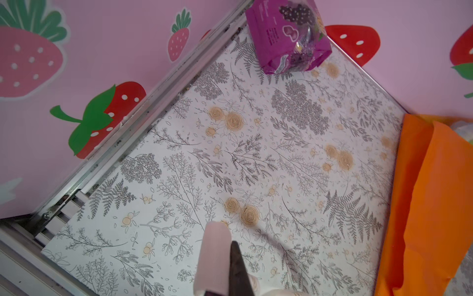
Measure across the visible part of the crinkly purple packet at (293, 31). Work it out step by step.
Actual size ≈ 15.2 cm
Edge pixels: (254, 42), (322, 24)
Apparent size = √((322 − 254)² + (42 − 24)²) = 70 px
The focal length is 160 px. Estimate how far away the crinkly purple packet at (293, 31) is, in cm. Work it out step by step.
Distance = focal length × actual size ÷ apparent size = 160 × 15.2 ÷ 70 = 34.7 cm
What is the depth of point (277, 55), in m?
0.335
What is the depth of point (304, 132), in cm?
38.2
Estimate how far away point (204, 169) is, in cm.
32.2
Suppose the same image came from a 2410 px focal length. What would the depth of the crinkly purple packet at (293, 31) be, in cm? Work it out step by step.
Distance = focal length × actual size ÷ apparent size = 2410 × 15.2 ÷ 70 = 523.3 cm
